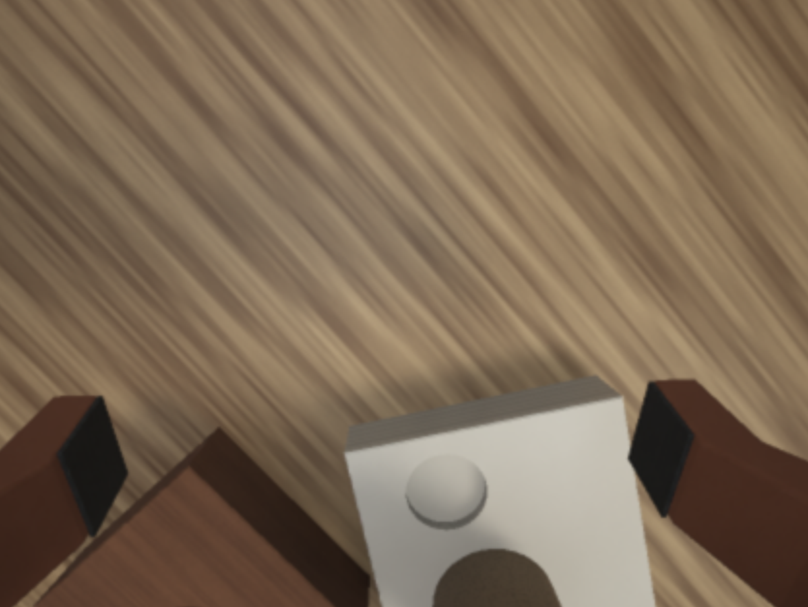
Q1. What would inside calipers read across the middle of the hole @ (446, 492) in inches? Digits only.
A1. 0.9

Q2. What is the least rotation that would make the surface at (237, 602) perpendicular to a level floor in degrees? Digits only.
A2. 90

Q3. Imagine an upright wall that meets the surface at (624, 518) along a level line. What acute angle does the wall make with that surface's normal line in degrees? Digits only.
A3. 0

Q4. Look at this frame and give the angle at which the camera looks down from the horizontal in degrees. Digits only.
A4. 80

